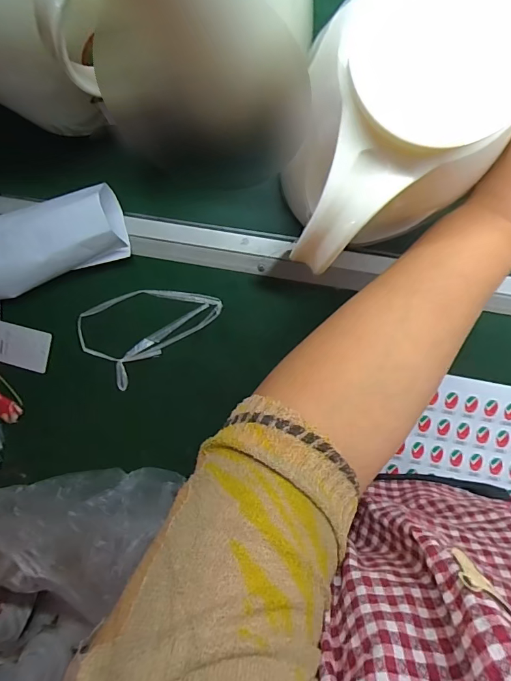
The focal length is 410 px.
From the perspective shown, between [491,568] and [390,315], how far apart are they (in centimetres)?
16.3

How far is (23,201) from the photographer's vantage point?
495 millimetres

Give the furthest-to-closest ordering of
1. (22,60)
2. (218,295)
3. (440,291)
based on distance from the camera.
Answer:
(218,295) > (22,60) > (440,291)

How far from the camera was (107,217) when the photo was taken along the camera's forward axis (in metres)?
0.410

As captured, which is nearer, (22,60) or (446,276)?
(446,276)

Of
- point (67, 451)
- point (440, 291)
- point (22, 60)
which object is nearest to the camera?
point (440, 291)

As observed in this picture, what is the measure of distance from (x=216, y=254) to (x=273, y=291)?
0.079m

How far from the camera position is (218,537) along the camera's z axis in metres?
0.199

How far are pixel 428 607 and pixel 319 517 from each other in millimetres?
67

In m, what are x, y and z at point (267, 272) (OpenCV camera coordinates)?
(0.013, -0.075, 0.456)

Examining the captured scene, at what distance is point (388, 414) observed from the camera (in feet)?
0.809

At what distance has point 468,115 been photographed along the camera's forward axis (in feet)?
0.638

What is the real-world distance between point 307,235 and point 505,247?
0.120 m

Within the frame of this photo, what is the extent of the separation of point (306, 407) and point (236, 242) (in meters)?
0.262

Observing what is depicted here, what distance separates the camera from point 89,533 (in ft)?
1.384

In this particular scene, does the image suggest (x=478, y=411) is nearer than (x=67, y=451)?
Yes

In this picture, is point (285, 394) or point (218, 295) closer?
point (285, 394)

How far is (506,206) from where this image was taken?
249 mm

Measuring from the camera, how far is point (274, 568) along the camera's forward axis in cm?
19.1

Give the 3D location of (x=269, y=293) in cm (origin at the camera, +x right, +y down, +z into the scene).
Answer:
(1.6, -5.5, 48.4)

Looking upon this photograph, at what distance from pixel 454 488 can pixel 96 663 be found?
33.7 centimetres

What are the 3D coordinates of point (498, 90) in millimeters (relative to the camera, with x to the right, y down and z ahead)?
(113, -116, 192)

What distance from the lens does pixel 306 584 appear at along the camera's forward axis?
0.196 meters
